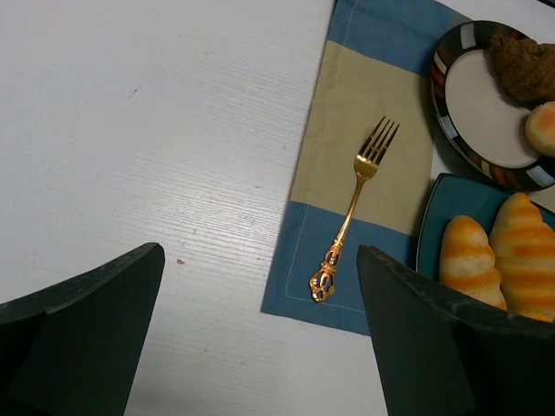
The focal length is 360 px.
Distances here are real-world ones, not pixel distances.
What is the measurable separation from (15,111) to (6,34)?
7.6 cm

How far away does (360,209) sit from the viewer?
37.1 centimetres

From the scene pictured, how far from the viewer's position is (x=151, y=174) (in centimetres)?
32.5

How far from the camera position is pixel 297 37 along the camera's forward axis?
0.40m

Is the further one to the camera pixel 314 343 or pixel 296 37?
pixel 296 37

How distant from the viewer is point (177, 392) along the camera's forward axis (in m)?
0.29

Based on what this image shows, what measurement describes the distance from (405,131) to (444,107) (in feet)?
0.18

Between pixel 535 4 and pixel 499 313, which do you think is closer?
pixel 499 313

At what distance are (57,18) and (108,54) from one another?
5.7 centimetres

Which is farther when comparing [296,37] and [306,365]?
[296,37]

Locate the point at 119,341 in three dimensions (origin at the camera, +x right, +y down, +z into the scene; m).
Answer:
(-0.049, 0.041, 0.109)

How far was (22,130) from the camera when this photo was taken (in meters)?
0.30

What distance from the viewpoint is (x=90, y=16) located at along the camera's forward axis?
0.34m

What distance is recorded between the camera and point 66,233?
0.970 feet

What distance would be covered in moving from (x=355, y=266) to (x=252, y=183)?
0.13m

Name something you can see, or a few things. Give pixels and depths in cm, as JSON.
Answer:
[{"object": "gold fork", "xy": [351, 208], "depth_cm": 36.8}]

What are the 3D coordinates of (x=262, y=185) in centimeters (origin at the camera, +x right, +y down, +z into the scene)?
(-1.5, -2.2, 35.1)

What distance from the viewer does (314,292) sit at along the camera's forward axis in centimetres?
34.0
